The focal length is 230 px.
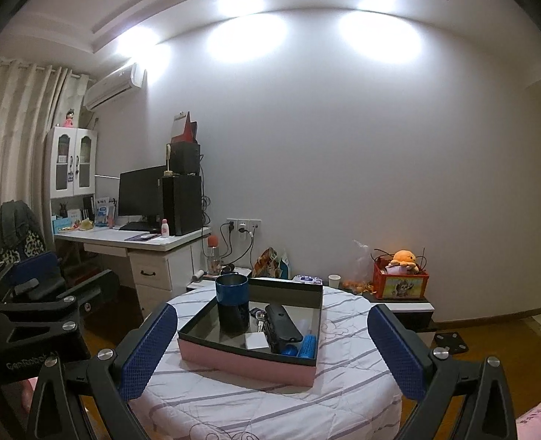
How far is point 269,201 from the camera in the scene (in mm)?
1480

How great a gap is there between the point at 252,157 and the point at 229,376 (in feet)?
4.414

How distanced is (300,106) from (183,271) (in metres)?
1.267

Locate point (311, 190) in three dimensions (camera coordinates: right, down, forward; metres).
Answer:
(0.253, -0.184, 1.409)

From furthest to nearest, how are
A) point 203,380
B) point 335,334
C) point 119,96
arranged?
point 119,96, point 335,334, point 203,380

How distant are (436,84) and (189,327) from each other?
6.439 ft

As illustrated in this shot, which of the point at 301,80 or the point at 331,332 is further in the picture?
the point at 301,80

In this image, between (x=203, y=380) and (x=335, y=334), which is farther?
(x=335, y=334)

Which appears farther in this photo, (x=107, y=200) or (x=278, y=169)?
(x=107, y=200)

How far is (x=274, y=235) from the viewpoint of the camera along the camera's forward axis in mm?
1499

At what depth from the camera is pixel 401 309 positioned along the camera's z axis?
1.033 meters

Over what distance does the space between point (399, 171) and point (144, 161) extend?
1921 millimetres

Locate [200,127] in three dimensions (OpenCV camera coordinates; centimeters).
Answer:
(-51.0, -68.9, 152.7)

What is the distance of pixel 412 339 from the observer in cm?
7.4

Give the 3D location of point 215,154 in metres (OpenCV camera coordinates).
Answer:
(-0.379, -0.461, 1.521)

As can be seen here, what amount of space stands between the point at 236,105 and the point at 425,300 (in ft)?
5.814

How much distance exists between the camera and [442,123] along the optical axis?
1143 mm

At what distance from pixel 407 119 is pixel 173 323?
1.630 metres

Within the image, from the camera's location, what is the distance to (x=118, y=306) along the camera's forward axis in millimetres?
1650

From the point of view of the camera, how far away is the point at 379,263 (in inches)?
51.13

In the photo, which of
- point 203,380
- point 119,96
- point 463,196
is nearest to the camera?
point 203,380

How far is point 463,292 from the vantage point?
3.974 feet

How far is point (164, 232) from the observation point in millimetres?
1239
